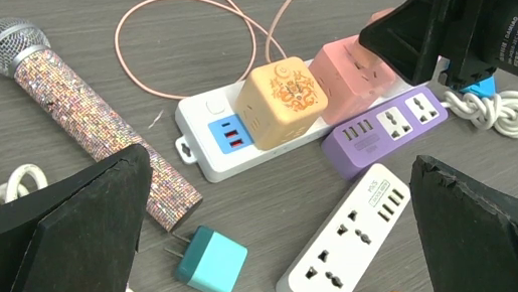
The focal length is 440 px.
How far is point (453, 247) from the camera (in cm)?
11.1
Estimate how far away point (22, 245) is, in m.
0.076
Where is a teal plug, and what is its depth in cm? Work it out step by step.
Pixel: (213, 256)
Opposite edges: (186, 250), (238, 276)
Span in the image = √((238 - 186)² + (276 - 250)²) = 58 px
Actual span ≈ 4.4 cm
Distance from the camera = focal length × actual span / span in the image = 440 × 4.4 / 58 = 33.4 cm
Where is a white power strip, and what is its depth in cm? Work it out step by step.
Pixel: (317, 283)
Opposite edges: (321, 226), (369, 263)
Span in the image = √((369 - 321)² + (263 - 226)²) = 61 px
Actual span ≈ 5.1 cm
Distance from the camera = focal length × actual span / span in the image = 440 × 5.1 / 61 = 36.8 cm
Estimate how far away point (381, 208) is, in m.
0.403
